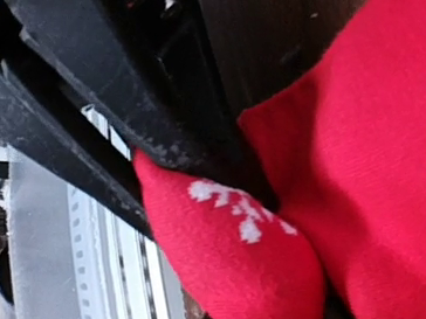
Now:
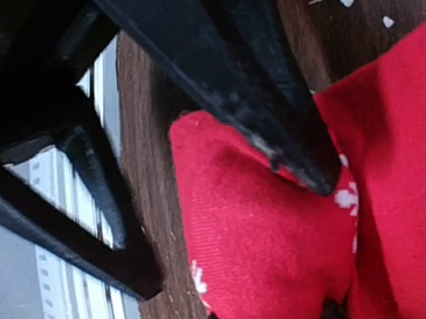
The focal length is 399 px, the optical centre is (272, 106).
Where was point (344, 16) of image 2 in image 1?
out of view
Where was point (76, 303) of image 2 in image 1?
out of view
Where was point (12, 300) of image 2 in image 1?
out of view
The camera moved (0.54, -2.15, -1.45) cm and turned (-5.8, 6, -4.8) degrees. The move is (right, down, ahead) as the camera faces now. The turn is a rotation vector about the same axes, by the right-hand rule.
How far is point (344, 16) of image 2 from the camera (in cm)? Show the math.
Match in image 1: out of view, so can't triangulate
Depth ≈ 10.5 cm
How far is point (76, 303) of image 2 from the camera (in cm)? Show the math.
Match in image 1: out of view, so can't triangulate
Depth ≈ 19.6 cm
